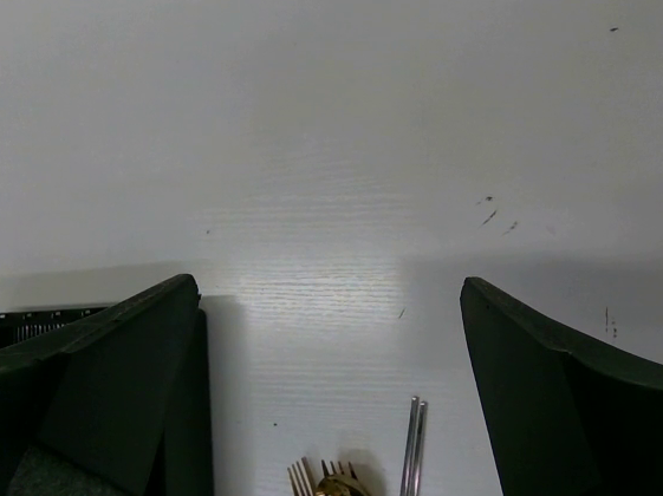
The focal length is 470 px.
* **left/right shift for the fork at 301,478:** Left 0.022 meters.
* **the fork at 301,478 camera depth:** 0.303 meters.
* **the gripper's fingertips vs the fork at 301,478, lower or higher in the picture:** Higher.
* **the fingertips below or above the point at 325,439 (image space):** Above.
